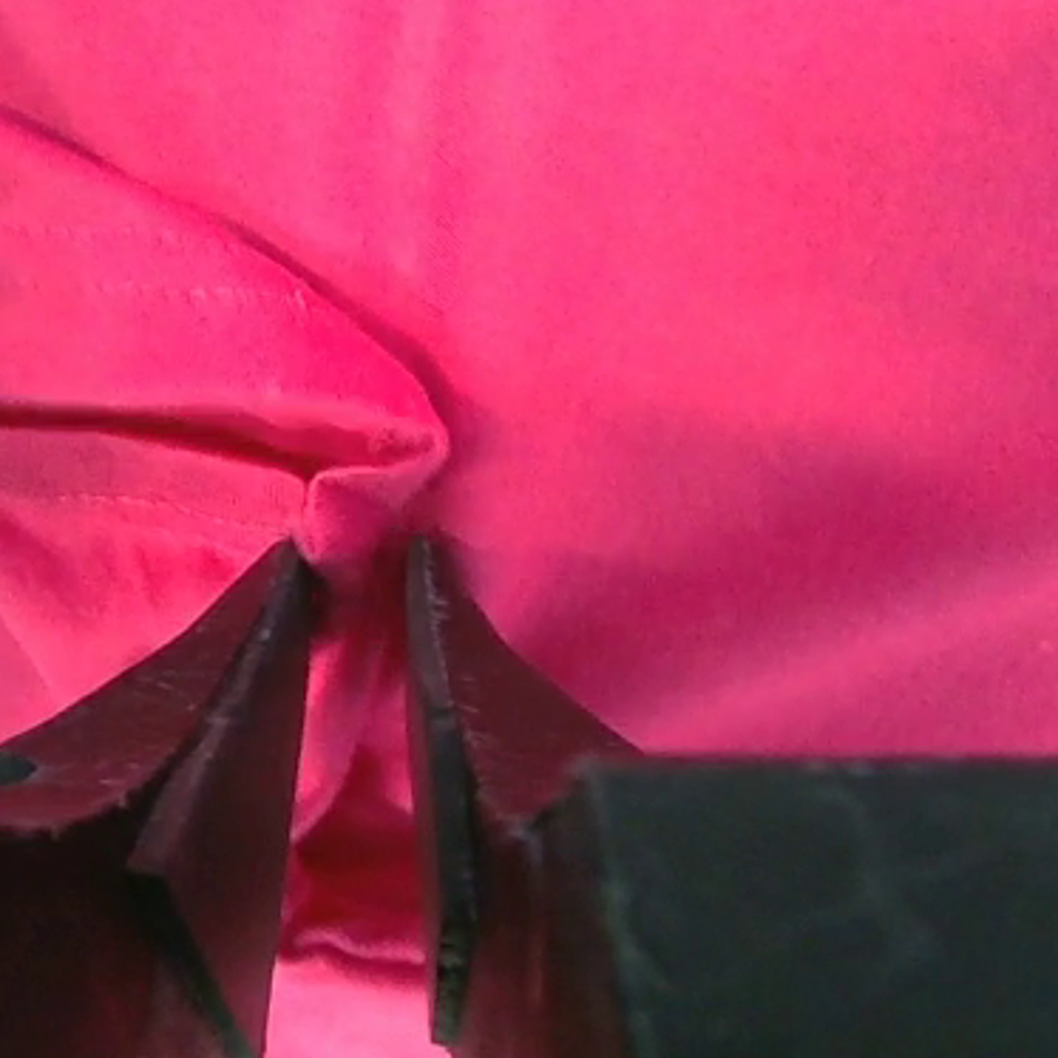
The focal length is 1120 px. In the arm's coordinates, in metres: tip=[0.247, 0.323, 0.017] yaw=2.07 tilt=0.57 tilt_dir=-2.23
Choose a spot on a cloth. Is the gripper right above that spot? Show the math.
Cloth: pixel (702, 185)
Spot straight below the gripper: (354, 572)
Error right in the image ≈ 0.041 m
Error up in the image ≈ 0.052 m
Image right, in the arm's axes = (cos(yaw), sin(yaw)) = (cos(2.07), sin(2.07)) = (-0.479, 0.878)
Image up, in the arm's axes = (-sin(yaw), cos(yaw)) = (-0.878, -0.479)
Move = error right * image right + error up * image up = 0.041 * (-0.479, 0.878) + 0.052 * (-0.878, -0.479) = (-0.065, 0.011) m
Target = tip + move = (0.247, 0.323) + (-0.065, 0.011) = (0.182, 0.334) m
Length of the move = sqrt((-0.065)^2 + 0.011^2) = 0.066 m
Lined up (within 0.02 m)? 0.066 >= 0.02, so no
